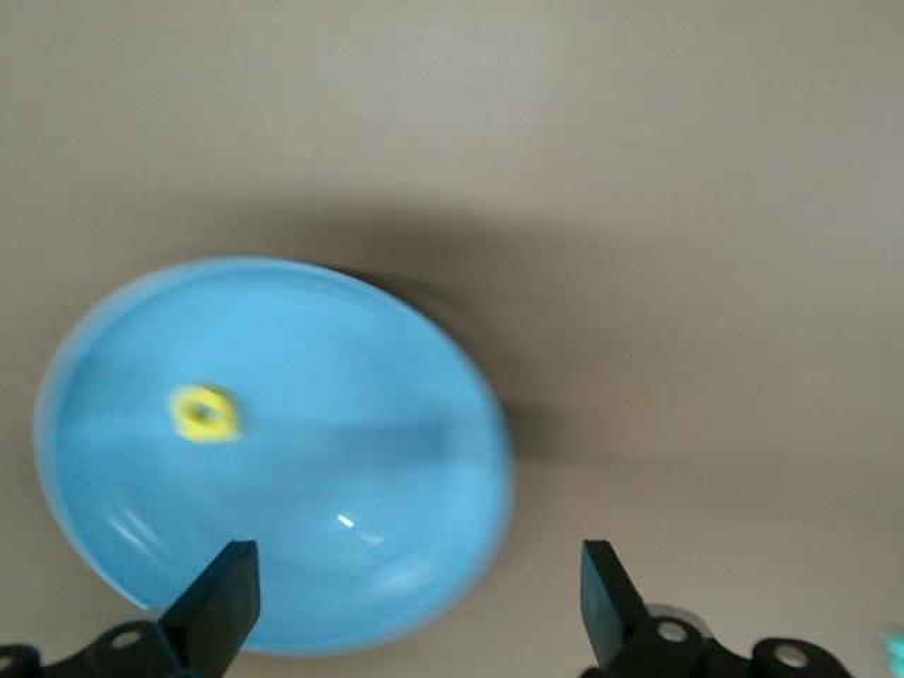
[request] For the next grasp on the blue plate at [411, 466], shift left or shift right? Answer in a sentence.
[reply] The side of the gripper that the blue plate at [411, 466] is on is the left.
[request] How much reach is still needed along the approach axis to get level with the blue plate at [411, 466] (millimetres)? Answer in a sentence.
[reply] The fingertips would come level with the blue plate at [411, 466] after a forward move of 94 mm.
